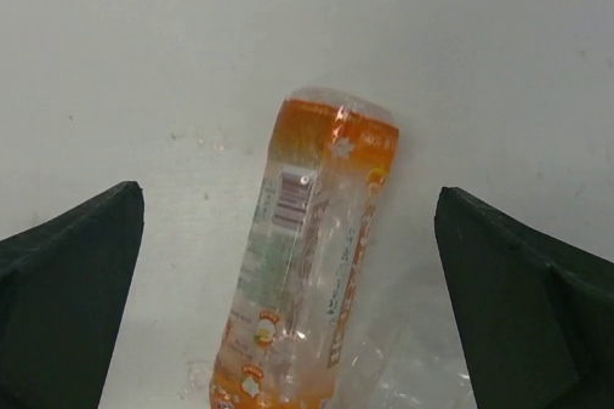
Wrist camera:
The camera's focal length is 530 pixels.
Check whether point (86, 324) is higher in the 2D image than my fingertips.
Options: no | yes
no
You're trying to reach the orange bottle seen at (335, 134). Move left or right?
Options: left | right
right
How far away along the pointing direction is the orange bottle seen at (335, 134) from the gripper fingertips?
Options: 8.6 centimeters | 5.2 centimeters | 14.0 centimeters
8.6 centimeters
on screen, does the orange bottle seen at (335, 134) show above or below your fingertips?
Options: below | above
above
